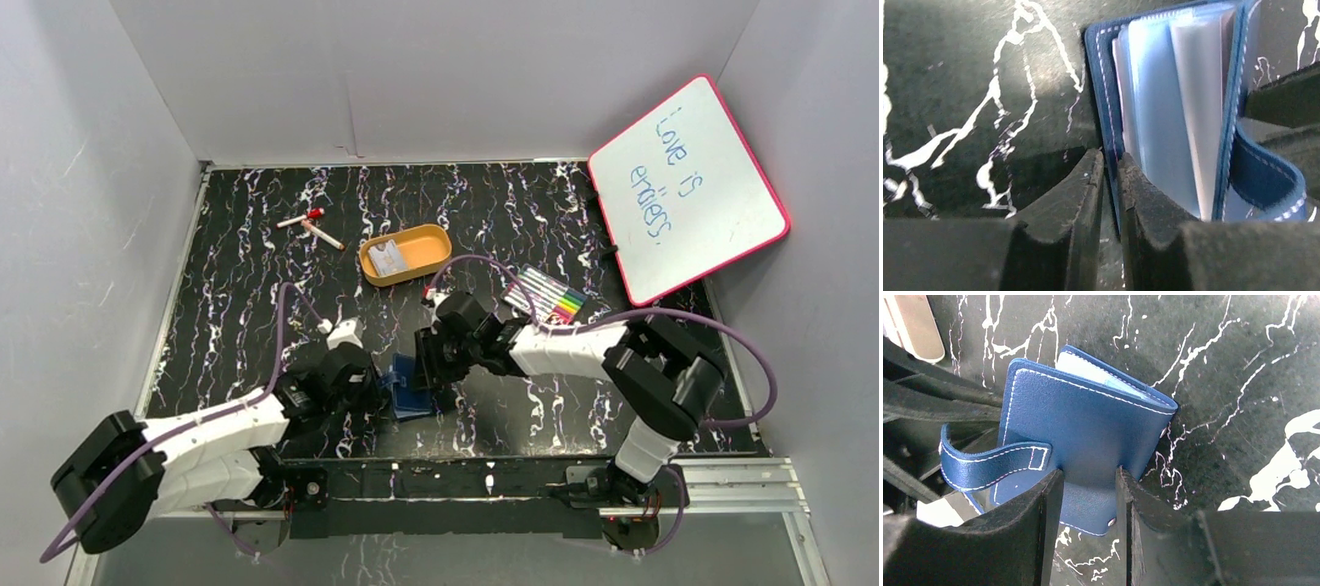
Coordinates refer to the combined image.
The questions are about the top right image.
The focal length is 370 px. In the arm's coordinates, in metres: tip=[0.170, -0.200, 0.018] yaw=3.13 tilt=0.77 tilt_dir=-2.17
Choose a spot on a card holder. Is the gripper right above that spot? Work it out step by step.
Card holder: pixel (1177, 104)
Where the gripper would land: (1106, 156)
Offset right in the picture ≈ 0.027 m
Offset up in the picture ≈ 0.022 m
Picture right, in the arm's axes = (cos(yaw), sin(yaw)) = (cos(3.13), sin(3.13)) = (-1.000, 0.012)
Picture up, in the arm's axes = (-sin(yaw), cos(yaw)) = (-0.012, -1.000)
Move = offset right * picture right + offset up * picture up = 0.027 * (-1.000, 0.012) + 0.022 * (-0.012, -1.000) = (-0.027, -0.022) m
Target = tip + move = (0.170, -0.200) + (-0.027, -0.022) = (0.143, -0.222) m
Distance to move = sqrt((-0.027)^2 + (-0.022)^2) = 0.035 m
Lined up (within 0.02 m)? 0.035 >= 0.02, so no
